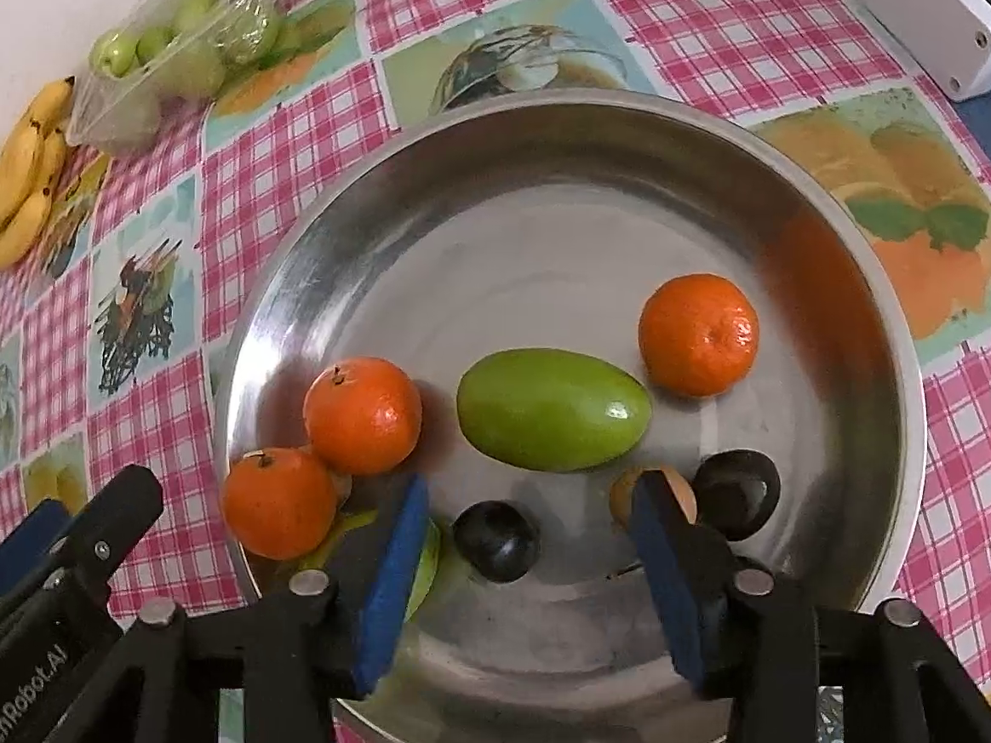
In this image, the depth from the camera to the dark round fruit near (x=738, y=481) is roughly fourteen centimetres.
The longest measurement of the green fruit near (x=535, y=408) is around six centimetres.
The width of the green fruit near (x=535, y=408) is four centimetres.
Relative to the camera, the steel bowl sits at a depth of twenty centimetres.
